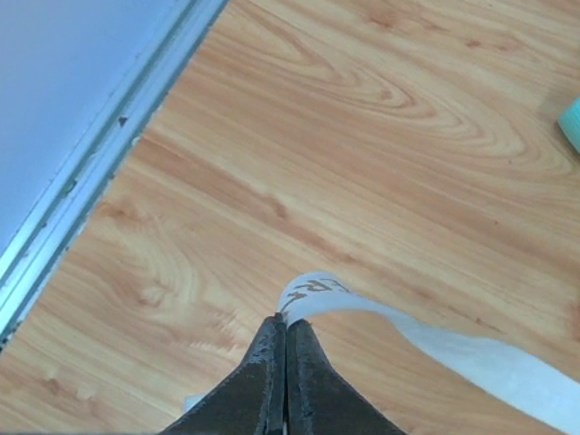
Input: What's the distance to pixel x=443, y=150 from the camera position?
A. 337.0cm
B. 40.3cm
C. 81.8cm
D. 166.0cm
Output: B.
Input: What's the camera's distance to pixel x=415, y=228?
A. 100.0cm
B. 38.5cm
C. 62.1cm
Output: B.
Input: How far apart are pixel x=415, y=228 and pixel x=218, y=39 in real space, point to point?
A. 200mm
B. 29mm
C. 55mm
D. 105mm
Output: A.
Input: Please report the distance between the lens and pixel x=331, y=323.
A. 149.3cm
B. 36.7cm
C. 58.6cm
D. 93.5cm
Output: B.
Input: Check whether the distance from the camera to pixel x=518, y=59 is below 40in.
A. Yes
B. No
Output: A.
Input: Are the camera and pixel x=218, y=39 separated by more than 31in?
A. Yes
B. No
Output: B.
